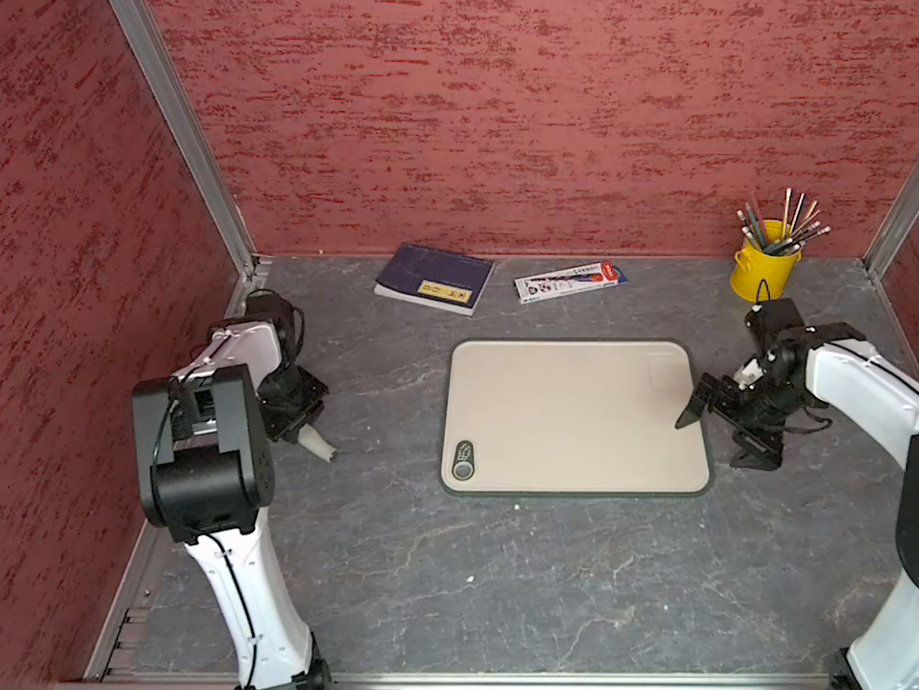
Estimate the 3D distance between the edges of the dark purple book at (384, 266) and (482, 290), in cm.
18.9
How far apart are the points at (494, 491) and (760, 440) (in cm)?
36.6
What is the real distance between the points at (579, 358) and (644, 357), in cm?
10.7
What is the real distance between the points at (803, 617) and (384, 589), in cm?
53.9
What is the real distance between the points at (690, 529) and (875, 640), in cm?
30.5
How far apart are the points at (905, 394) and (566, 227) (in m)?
0.733
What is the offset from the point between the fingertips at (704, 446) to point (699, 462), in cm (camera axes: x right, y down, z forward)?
0.7, 3.4, 5.2
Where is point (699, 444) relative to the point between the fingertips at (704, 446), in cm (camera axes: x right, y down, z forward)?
1.0, 1.1, 7.0
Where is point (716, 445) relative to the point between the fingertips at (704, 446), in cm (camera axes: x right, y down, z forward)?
3.7, 1.3, 7.4
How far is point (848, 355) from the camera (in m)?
0.651
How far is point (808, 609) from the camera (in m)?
0.848
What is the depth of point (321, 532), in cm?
90.7
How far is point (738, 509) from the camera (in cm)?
93.0
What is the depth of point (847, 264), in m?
1.236
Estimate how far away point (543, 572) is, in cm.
87.3
